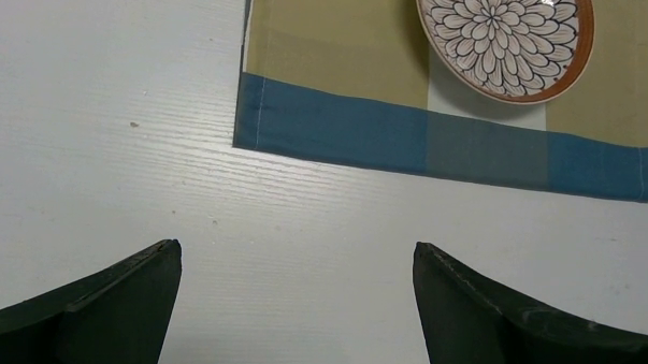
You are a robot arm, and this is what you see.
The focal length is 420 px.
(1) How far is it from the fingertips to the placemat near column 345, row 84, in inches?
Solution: 11.0 in.
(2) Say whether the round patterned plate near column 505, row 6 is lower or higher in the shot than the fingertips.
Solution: Higher.
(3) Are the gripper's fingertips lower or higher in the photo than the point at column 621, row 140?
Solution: Lower.
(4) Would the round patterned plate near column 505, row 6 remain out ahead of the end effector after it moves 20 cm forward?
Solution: Yes.
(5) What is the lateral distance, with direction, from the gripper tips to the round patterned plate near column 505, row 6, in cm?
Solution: Right by 21.0 cm.
